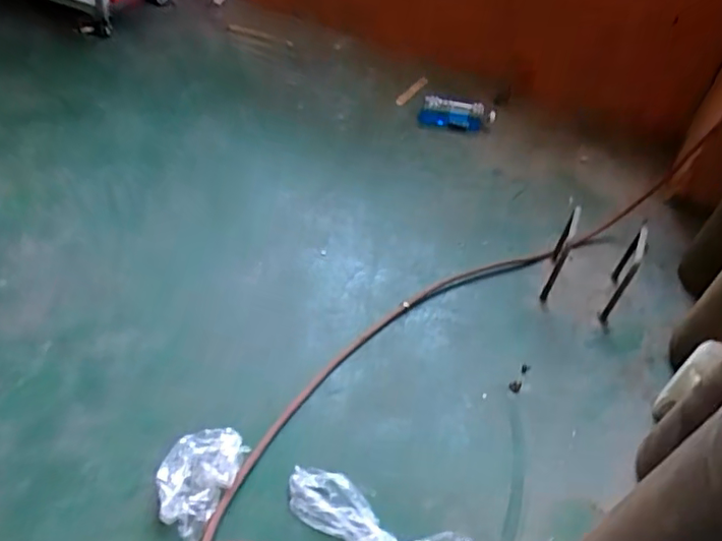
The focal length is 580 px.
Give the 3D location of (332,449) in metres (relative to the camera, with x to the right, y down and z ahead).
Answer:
(-0.070, 0.433, 1.402)

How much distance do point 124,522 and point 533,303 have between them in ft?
4.254

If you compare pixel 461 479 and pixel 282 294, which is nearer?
pixel 461 479

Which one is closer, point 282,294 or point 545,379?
point 545,379

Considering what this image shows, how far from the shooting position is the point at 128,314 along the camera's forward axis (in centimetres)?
162.8

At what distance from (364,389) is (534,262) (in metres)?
0.781

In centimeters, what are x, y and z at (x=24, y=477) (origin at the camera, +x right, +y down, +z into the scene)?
(-73.3, 45.2, 126.3)

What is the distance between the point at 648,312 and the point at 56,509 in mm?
1793

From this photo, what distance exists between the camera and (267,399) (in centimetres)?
149.2

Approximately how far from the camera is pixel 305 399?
150.2 centimetres

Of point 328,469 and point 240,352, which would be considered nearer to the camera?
point 328,469

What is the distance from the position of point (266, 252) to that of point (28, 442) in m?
0.939

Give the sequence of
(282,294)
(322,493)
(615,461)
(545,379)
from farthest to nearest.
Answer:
1. (282,294)
2. (545,379)
3. (615,461)
4. (322,493)

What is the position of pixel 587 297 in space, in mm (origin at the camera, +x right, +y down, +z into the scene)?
(733, 88, 1901)

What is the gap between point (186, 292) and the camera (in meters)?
1.787

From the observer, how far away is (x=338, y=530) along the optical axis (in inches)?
47.86

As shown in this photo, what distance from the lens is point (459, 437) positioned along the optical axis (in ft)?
4.694

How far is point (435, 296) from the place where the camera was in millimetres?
1793

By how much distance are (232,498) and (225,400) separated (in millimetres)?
278

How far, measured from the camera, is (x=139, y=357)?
151.9 cm

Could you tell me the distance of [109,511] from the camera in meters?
1.227

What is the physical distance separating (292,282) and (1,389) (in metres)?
0.834

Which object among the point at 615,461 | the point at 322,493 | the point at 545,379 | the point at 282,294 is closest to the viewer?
the point at 322,493
